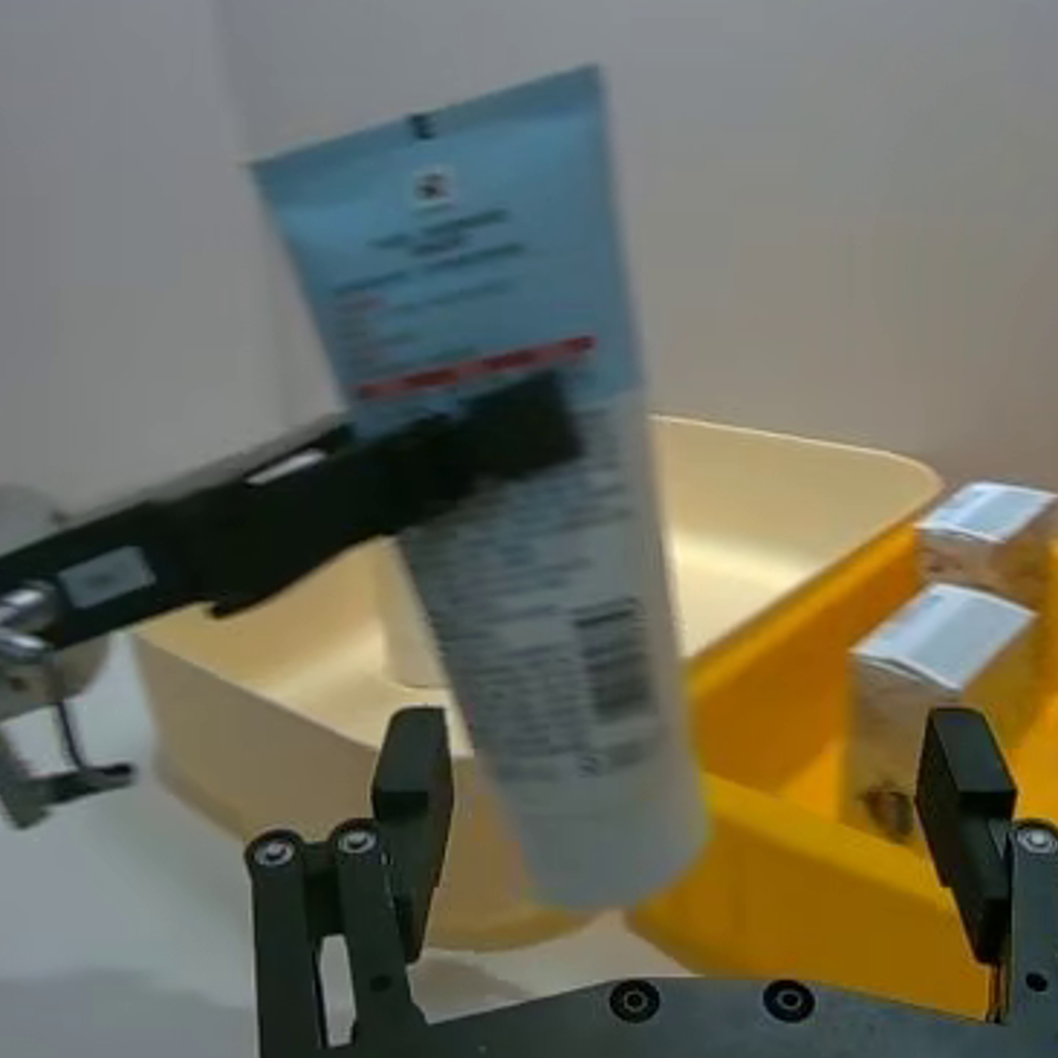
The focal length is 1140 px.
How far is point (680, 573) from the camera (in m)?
0.658
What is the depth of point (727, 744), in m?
0.409
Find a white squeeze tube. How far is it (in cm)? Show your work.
Pixel: (449, 235)
Edge pixels: (424, 113), (647, 891)
Span in pixels = sqrt((647 - 424)^2 + (891 - 113)^2) = 809 px
True span ≈ 17.3 cm
Distance = focal length * true span / span in pixels = 1140 * 17.3 / 809 = 24.4 cm
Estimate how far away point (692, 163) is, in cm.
62.2
